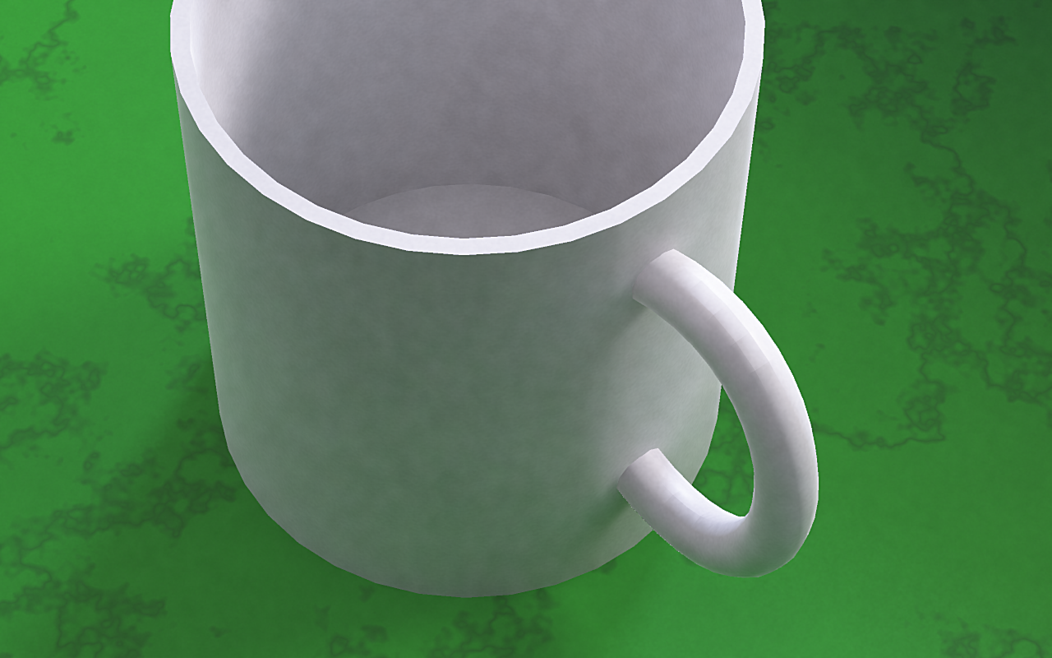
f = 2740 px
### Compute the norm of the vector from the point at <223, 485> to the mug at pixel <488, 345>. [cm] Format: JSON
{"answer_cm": 9.2}

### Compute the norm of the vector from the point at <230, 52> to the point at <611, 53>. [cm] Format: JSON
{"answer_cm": 7.0}

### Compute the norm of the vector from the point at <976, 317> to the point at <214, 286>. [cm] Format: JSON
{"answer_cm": 15.1}

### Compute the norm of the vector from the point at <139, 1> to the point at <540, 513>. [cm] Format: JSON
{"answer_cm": 16.0}

